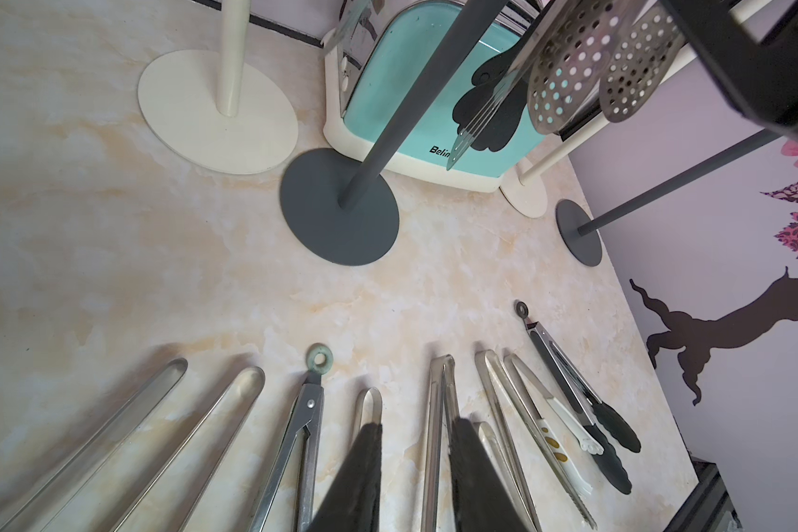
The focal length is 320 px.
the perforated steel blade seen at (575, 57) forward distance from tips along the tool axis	10.3cm.
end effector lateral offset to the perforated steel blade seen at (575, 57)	7.3cm right.
